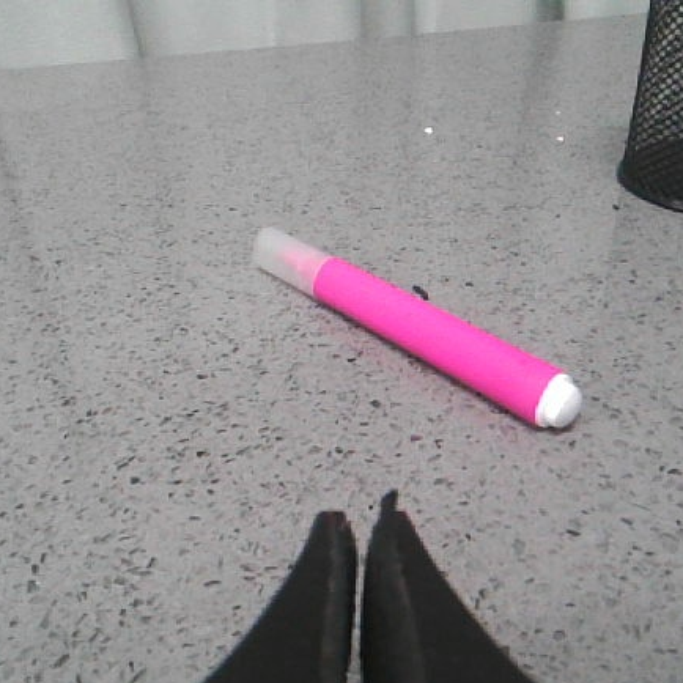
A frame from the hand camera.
Can the hand, opened 3 centimetres, get around the pink pen @ (419, 326)? Answer yes or no.
Yes
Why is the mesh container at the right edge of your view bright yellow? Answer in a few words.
It's black, not yellow.
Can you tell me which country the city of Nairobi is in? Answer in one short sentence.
Nairobi is in Kenya.
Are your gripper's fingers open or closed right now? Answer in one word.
Closed
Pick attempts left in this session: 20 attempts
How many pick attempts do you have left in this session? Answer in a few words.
20 attempts
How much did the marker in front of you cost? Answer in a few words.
Can't tell from the photo.
